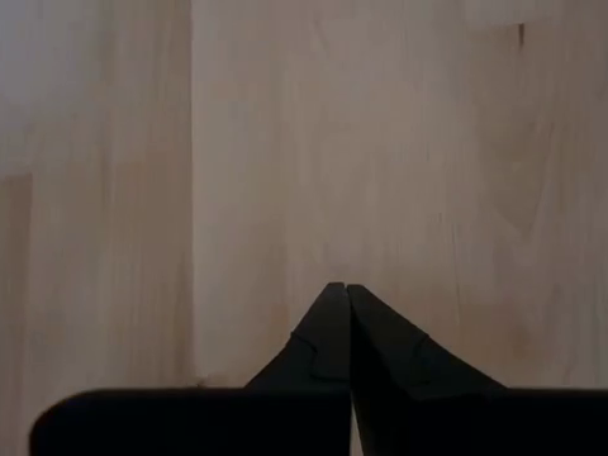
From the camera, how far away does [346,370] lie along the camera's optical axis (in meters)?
0.06

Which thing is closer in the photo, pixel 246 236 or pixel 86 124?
pixel 246 236

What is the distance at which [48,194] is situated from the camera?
8.06 inches

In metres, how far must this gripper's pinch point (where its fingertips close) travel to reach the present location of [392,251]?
0.07

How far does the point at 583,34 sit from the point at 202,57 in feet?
0.55

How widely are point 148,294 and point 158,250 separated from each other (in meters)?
0.02

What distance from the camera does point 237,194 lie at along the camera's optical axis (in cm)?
18.6

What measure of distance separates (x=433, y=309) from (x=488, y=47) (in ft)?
0.37

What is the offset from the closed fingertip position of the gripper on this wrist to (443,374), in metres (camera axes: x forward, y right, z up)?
(-0.049, 0.008, -0.002)

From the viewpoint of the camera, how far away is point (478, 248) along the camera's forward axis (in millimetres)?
163

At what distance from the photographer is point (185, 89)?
19.8 cm

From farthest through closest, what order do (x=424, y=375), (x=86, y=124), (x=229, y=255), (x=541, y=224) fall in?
(x=86, y=124) > (x=229, y=255) > (x=541, y=224) > (x=424, y=375)

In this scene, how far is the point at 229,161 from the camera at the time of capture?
0.619 ft

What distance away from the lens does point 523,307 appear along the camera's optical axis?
0.513 ft

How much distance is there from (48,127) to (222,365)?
0.490ft

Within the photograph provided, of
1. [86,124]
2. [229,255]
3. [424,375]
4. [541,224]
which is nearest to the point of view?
[424,375]

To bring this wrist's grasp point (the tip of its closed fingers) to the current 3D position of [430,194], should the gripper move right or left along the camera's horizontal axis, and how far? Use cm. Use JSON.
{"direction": "right", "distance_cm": 4.0}

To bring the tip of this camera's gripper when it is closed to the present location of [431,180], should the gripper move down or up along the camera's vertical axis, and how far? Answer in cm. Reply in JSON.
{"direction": "up", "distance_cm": 4.0}

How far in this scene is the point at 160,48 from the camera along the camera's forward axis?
0.670ft

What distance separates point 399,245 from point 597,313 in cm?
7.8

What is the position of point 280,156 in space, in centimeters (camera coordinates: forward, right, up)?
(18.4, -1.0, 3.2)

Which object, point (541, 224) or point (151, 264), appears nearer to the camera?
point (541, 224)

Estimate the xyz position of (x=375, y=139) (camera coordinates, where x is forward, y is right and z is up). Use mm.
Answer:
(177, 31, 38)

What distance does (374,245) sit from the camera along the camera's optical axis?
0.17 m

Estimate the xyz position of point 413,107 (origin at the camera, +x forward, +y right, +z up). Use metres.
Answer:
(0.176, 0.047, 0.052)

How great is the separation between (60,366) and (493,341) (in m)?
0.19

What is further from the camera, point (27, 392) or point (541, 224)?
point (27, 392)
